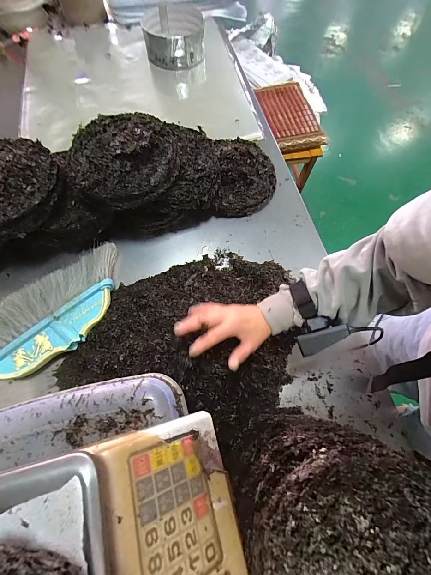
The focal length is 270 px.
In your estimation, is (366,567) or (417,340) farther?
(417,340)

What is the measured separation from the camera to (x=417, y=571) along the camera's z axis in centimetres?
22.3

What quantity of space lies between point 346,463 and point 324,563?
77 mm

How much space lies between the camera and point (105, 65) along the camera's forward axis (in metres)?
0.82

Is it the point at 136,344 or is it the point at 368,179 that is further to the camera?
the point at 368,179

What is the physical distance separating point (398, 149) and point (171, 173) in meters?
1.73

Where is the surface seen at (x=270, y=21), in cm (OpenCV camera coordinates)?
(33.4, -161.8, 160.3)

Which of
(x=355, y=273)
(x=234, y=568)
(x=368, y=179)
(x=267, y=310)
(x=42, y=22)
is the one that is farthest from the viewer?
(x=368, y=179)

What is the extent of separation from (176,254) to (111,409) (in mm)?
344

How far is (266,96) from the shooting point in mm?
1005

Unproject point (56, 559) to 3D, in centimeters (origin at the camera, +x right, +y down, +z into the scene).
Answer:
(-10.4, 17.9, 17.7)

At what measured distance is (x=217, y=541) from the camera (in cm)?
24.7

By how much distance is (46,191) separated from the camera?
487 millimetres

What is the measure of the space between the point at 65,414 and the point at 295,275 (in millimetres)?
462

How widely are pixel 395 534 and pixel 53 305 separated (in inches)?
22.62

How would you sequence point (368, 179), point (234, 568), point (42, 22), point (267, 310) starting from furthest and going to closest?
point (368, 179), point (42, 22), point (267, 310), point (234, 568)

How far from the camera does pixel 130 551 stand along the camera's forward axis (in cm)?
20.8

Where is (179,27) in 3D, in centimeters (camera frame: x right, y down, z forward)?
(-11.5, -83.2, 84.5)

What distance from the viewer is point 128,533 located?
0.21 metres

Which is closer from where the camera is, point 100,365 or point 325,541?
point 325,541

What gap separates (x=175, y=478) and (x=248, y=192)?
1.756 feet

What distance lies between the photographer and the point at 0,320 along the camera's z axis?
1.615 feet

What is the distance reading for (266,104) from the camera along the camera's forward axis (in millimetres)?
996
